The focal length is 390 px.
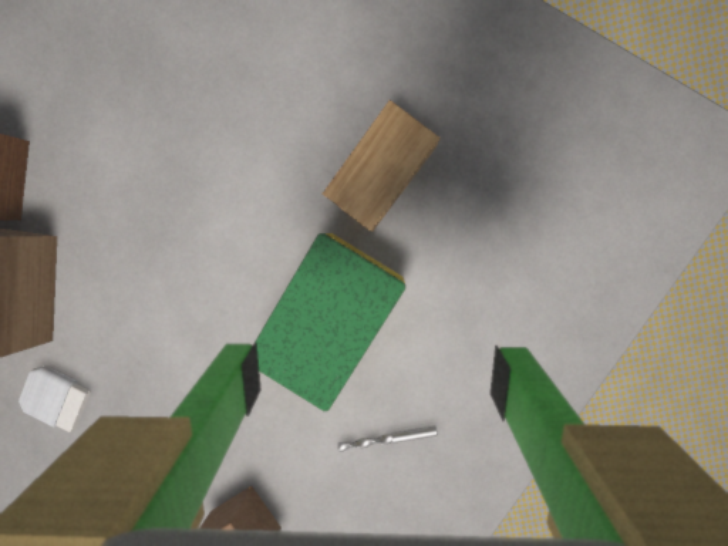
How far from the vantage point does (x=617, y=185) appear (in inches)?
9.16

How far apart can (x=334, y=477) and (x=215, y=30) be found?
0.972ft

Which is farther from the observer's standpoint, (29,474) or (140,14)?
(29,474)

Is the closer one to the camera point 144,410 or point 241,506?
point 241,506

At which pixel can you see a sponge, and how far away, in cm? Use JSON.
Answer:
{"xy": [327, 320], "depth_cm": 21.8}

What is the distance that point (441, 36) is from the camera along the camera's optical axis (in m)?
0.23

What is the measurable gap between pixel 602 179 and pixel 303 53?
7.66 inches

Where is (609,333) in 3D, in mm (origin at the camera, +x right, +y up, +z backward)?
(151, -37, -241)

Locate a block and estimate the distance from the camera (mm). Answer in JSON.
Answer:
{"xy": [381, 165], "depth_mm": 217}

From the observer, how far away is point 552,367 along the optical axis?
0.25m

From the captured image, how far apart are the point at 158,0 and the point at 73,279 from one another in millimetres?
187

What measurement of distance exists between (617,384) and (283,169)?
103.6cm

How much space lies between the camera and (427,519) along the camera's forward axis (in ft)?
0.86

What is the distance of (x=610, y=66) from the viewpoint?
0.23 metres

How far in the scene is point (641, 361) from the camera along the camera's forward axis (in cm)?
95.1

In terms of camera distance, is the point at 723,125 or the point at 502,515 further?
the point at 502,515

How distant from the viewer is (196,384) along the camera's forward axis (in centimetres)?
10.7

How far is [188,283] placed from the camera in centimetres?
25.9

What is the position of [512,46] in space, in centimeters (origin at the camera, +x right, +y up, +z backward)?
(8.7, 13.2, -22.9)

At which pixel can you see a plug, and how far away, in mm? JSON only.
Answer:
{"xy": [53, 398], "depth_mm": 265}
